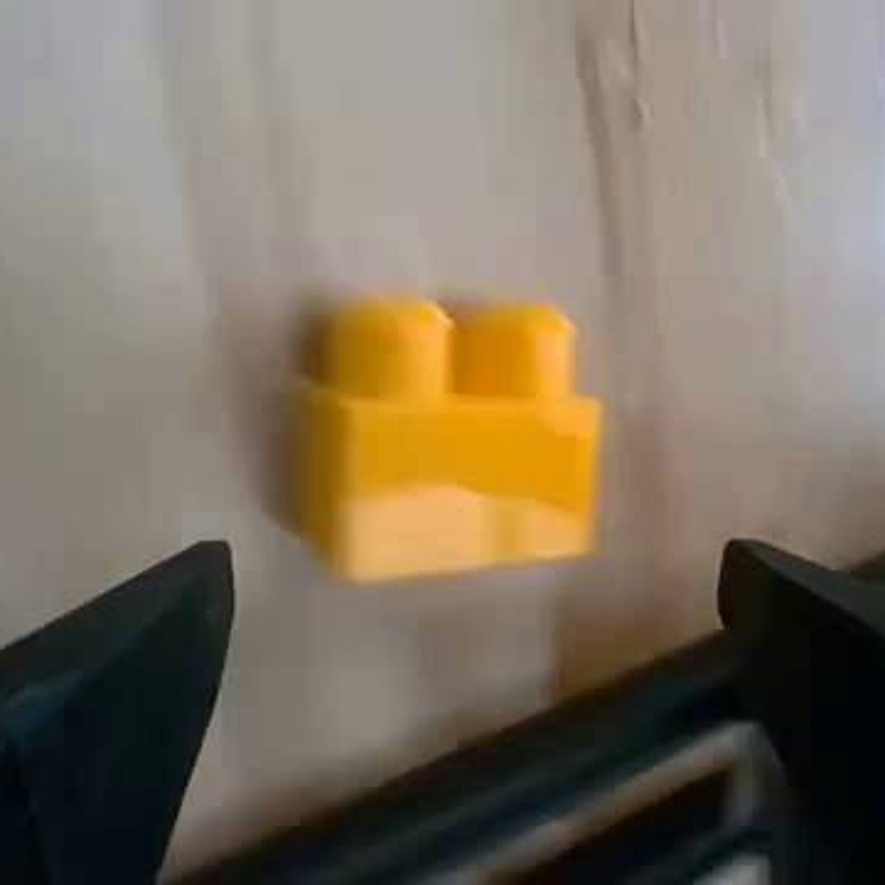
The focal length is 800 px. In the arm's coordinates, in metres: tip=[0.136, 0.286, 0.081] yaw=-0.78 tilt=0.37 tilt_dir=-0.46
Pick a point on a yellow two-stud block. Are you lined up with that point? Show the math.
Yellow two-stud block: at (448, 426)
Spot straight below the gripper: (354, 458)
Offset right in the picture ≈ 0.021 m
Offset up in the picture ≈ 0.006 m
Picture right, in the arm's axes = (cos(yaw), sin(yaw)) = (cos(-0.78), sin(-0.78)) = (0.711, -0.703)
Picture up, in the arm's axes = (-sin(yaw), cos(yaw)) = (0.703, 0.711)
Move = offset right × picture right + offset up × picture up = 0.021 × (0.711, -0.703) + 0.006 × (0.703, 0.711) = (0.019, -0.010) m
New position = tip + move = (0.136, 0.286) + (0.019, -0.010) = (0.155, 0.276) m
Distance to move = √(0.019² + (-0.010)²) = 0.021 m
Lined up (within 0.02 m)? 0.021 ≥ 0.02, so no
